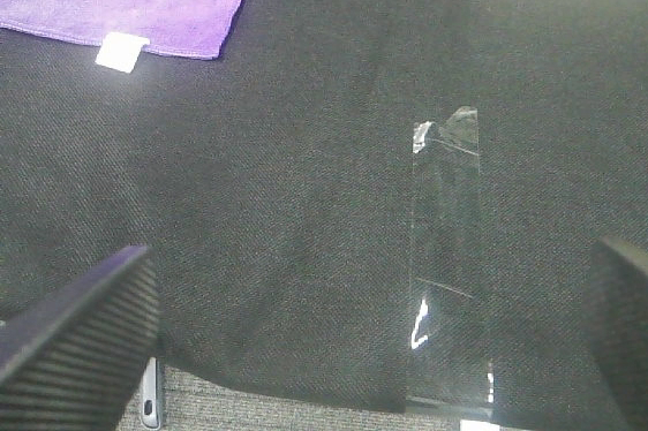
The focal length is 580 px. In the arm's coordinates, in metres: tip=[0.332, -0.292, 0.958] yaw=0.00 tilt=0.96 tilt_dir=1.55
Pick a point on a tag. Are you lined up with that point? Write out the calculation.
Tag: pixel (119, 53)
Where the gripper would land if lowered straight down: (345, 428)
Error right in the image ≈ -0.165 m
Error up in the image ≈ 0.238 m
Image right, in the arm's axes = (cos(yaw), sin(yaw)) = (cos(0.00), sin(0.00)) = (1.000, 0.000)
Image up, in the arm's axes = (-sin(yaw), cos(yaw)) = (0.000, 1.000)
Move = error right * image right + error up * image up = -0.165 * (1.000, 0.000) + 0.238 * (0.000, 1.000) = (-0.165, 0.238) m
Target = tip + move = (0.332, -0.292) + (-0.165, 0.238) = (0.167, -0.054) m
Distance to move = sqrt((-0.165)^2 + 0.238^2) = 0.290 m
Lined up (within 0.02 m)? 0.290 >= 0.02, so no
